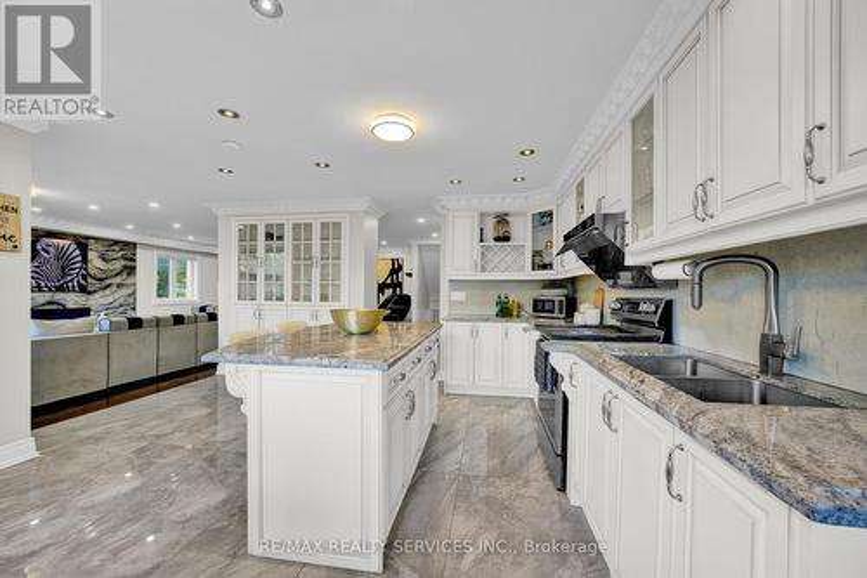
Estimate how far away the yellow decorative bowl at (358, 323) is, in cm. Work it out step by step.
Endpoints: (330, 314), (386, 314)
Physical size ≈ 35.4 cm
Apparent size = 386 - 330 = 56 px
Focal length ≈ 340 px
Distance from the camera = focal length · physical size / apparent size = 340 · 35.4 / 56 = 214.9 cm
